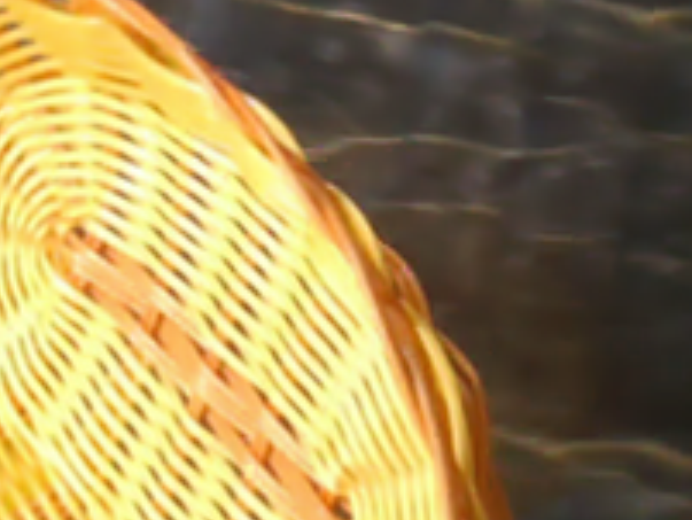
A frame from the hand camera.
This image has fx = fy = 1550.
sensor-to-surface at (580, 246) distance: 50.7 cm.
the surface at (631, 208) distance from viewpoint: 50.4 cm.
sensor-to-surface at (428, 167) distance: 51.7 cm.
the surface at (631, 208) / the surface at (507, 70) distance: 6.2 cm.
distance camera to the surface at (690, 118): 50.0 cm.
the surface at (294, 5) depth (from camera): 52.7 cm.
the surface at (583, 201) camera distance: 50.7 cm.
